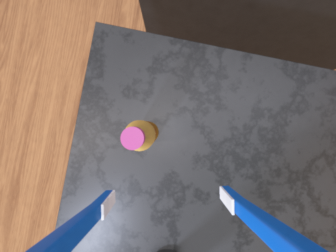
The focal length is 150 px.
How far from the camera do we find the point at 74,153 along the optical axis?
1.148 feet

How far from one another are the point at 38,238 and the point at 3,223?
27.6cm

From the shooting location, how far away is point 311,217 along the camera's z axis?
35.2 centimetres

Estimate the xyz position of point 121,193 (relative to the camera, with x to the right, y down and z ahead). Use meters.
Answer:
(-0.107, 0.157, 0.351)

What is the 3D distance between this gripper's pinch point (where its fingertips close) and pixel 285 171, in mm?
353

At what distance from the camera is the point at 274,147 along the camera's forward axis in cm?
35.0

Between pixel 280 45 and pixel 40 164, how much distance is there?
1659 millimetres

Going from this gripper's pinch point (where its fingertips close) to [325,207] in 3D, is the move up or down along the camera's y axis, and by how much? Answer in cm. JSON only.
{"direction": "down", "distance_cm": 13.0}

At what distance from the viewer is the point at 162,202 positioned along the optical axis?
1.152ft

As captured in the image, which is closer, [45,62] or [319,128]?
[319,128]

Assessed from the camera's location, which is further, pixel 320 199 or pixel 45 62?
pixel 45 62

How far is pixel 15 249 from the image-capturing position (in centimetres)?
110.0

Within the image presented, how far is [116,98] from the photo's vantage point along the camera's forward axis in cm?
34.9

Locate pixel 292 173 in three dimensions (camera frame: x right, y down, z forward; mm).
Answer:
(290, 112, 351)

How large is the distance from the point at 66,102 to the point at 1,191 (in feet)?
2.65

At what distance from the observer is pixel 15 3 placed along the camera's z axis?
108.2 cm

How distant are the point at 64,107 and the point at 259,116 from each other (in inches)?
47.92

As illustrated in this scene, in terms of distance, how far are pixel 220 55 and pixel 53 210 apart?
1447 mm

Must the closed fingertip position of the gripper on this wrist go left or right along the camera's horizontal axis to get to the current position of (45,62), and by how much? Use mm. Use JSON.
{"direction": "left", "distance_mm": 885}

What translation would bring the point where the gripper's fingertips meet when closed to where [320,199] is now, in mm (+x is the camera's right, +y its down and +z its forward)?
(356, 112, 218)

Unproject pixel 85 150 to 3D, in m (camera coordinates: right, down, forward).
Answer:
(-0.192, 0.057, 0.350)

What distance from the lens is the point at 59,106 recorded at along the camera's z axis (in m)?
1.09

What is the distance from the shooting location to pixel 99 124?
349 millimetres

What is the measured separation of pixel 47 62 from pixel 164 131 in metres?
1.23
